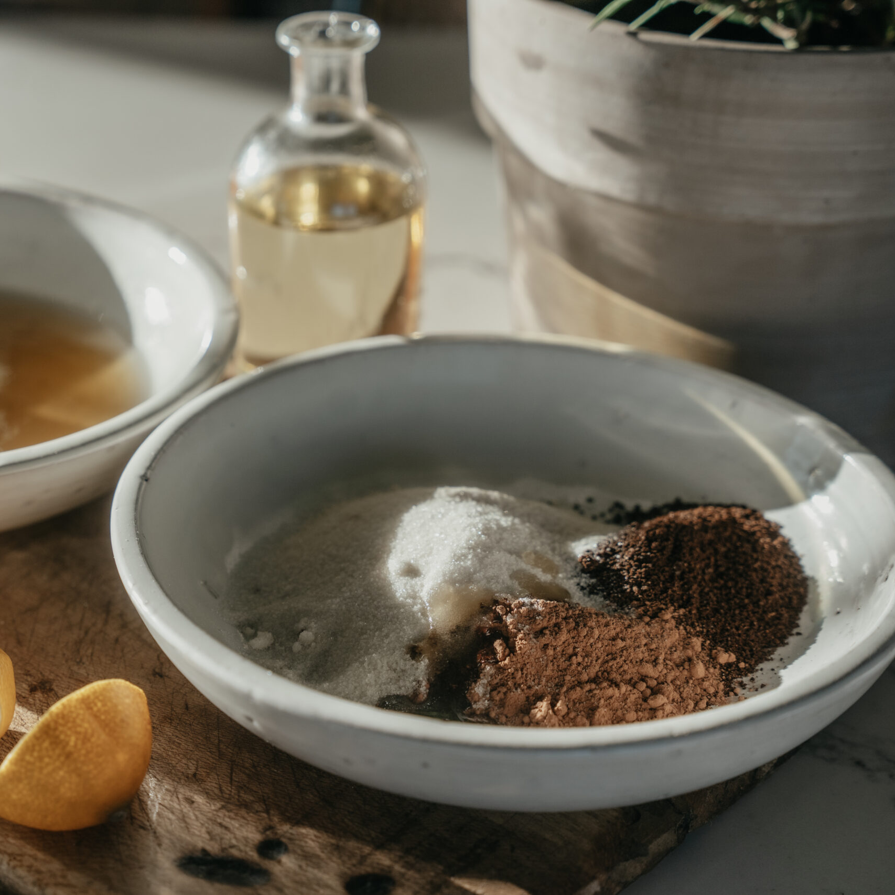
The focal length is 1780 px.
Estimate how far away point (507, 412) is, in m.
0.554
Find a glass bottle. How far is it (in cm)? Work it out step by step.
Location: (325, 203)
Endpoints: (317, 345), (336, 12)
Apparent span = √((336 − 317)² + (345 − 12)²) = 334 px
Physical span ≈ 11.2 cm
Depth = focal length × physical span / apparent span = 1780 × 11.2 / 334 = 59.7 cm
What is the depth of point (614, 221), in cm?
55.3
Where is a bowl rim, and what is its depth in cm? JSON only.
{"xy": [453, 730], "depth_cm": 39.6}
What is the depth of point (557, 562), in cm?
49.4
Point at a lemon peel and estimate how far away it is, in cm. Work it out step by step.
Location: (76, 759)
Endpoints: (4, 819), (147, 702)
Apparent span = √((147 − 4)² + (819 − 702)²) = 185 px
Physical span ≈ 4.4 cm
Depth = focal length × physical span / apparent span = 1780 × 4.4 / 185 = 42.3 cm
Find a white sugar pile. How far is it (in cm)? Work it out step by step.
Location: (397, 582)
Endpoints: (241, 628), (608, 526)
Apparent span = √((608 − 241)² + (628 − 526)²) = 381 px
Physical span ≈ 10.4 cm
Depth = focal length × physical span / apparent span = 1780 × 10.4 / 381 = 48.6 cm
